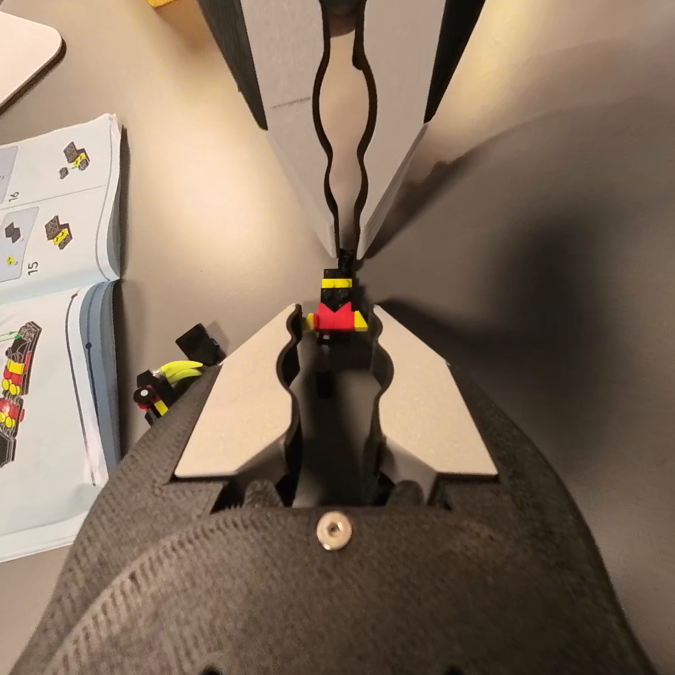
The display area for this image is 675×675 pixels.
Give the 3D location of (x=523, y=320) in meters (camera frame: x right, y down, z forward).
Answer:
(0.098, -0.009, 0.149)

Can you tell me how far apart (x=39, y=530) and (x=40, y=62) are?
0.340 m

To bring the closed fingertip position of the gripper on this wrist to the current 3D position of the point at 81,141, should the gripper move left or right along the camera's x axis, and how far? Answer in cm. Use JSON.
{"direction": "left", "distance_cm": 18.0}

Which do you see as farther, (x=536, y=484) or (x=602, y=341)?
(x=602, y=341)

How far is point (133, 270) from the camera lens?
171mm

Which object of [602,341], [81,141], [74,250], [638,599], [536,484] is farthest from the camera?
[81,141]

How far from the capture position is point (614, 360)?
5.51 inches

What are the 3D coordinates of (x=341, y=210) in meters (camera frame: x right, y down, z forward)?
(0.002, -0.079, 0.175)

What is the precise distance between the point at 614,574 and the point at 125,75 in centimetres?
42.6

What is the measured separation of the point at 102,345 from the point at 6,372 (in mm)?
39

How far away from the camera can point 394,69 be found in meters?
0.098

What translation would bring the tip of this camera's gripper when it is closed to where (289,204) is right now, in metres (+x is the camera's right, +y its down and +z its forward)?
(-0.030, -0.069, 0.027)

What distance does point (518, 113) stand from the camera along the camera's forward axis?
0.620ft

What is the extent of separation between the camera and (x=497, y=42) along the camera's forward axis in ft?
0.687

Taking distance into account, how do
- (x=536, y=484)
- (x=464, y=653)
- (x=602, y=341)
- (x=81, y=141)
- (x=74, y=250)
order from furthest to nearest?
(x=81, y=141) > (x=74, y=250) > (x=602, y=341) > (x=536, y=484) > (x=464, y=653)

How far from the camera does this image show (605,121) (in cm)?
18.3

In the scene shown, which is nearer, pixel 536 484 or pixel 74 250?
pixel 536 484

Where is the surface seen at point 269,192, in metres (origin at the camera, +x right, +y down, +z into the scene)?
(-0.044, -0.093, 0.182)

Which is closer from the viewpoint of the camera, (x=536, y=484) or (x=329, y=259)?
(x=536, y=484)

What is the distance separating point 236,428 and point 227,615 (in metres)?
0.037

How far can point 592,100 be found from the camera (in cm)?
18.8

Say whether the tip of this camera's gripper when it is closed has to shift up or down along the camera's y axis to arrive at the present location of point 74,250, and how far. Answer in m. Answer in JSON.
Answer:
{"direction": "up", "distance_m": 0.036}

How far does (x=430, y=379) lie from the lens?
89mm

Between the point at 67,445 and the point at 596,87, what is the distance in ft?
1.232

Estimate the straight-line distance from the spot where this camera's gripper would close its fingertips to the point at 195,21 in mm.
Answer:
290

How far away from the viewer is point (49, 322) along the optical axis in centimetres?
13.7

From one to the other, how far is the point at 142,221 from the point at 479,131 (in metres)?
0.226
